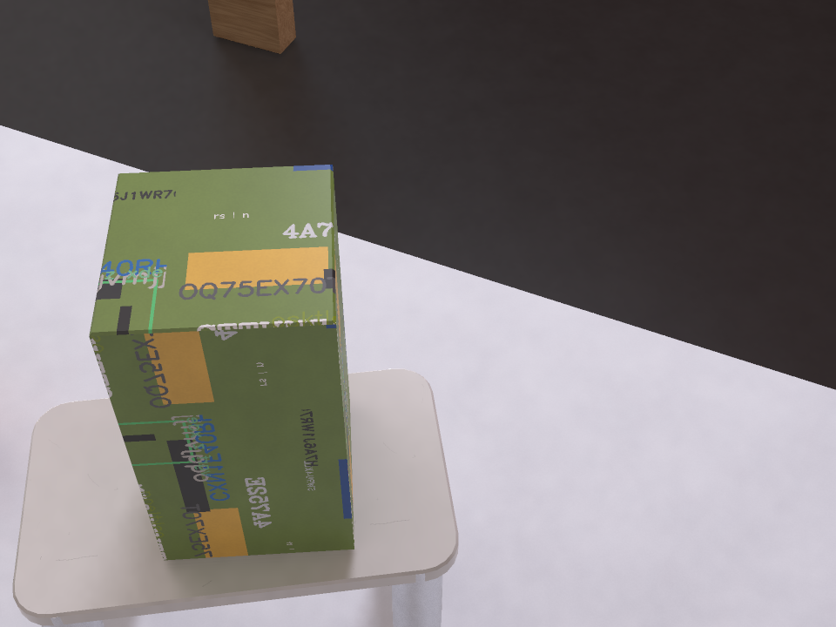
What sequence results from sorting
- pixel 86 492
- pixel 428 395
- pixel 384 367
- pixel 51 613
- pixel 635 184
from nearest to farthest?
pixel 51 613 < pixel 86 492 < pixel 428 395 < pixel 384 367 < pixel 635 184

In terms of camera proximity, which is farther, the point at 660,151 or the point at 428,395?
the point at 660,151

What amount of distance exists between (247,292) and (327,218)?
0.04 meters

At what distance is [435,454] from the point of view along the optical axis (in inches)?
17.22

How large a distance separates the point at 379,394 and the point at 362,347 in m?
0.19

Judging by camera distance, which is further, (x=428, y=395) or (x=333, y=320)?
(x=428, y=395)

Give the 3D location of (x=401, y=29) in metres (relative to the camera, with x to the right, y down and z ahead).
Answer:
(-0.035, -0.590, 2.286)

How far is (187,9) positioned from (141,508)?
208.2 cm

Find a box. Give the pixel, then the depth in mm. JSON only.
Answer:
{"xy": [230, 358], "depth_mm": 323}

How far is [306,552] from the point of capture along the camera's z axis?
408 mm

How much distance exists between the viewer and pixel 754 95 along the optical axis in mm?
2134

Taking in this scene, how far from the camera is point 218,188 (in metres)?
0.35

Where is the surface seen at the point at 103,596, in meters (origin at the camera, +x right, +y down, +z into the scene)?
(-0.113, 0.101, 0.396)

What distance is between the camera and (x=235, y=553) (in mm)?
404

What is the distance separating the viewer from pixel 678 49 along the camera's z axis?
223.8 centimetres

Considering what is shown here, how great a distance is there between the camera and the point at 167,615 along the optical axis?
530mm

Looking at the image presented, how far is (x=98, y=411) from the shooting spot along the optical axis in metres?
0.45

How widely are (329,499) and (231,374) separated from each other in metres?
0.07
